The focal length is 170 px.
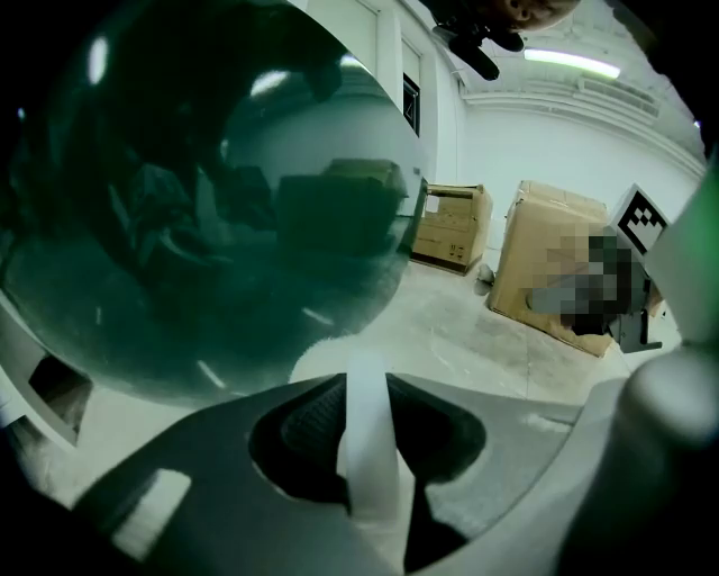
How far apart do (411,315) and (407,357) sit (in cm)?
19.3

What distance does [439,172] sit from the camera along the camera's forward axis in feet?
5.158

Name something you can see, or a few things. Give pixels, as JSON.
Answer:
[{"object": "dark green bathtub", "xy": [215, 215]}, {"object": "flat white handle", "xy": [367, 444]}]

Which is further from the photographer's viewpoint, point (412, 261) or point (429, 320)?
point (412, 261)

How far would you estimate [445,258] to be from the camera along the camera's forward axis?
3.259ft

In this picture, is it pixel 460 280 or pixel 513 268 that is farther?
pixel 460 280

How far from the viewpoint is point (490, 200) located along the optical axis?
3.036 ft

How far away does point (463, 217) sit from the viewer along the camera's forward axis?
827 mm

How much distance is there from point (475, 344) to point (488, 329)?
12.1 centimetres

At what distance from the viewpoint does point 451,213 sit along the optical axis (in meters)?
0.867

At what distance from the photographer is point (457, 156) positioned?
1795 millimetres

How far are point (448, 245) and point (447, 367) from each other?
80.8 cm

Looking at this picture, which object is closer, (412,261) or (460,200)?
(460,200)

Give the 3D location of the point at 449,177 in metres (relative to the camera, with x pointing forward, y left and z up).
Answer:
(1.780, -1.143, 1.410)

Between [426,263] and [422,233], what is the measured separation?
8.07 inches

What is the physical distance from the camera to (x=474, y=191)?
737 millimetres

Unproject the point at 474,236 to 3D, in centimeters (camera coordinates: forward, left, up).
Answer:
(83.7, -65.3, 29.2)

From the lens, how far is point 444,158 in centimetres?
156.2
